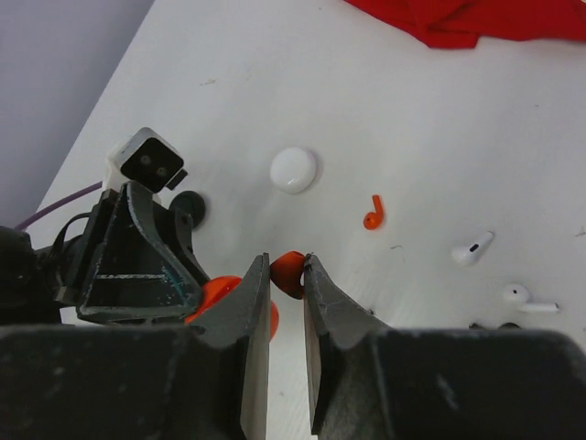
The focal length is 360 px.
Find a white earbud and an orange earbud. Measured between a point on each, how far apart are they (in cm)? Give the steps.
White earbud: at (464, 256), depth ≈ 26.1 cm
Orange earbud: at (373, 220), depth ≈ 30.4 cm
Difference across the image ≈ 6.3 cm
Depth difference = 30.4 - 26.1 = 4.3 cm
Distance = √(difference across the image² + depth difference²) = √(6.3² + 4.3²) = 7.6 cm
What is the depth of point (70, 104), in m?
0.644
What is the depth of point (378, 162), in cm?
33.0
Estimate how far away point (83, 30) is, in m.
0.624
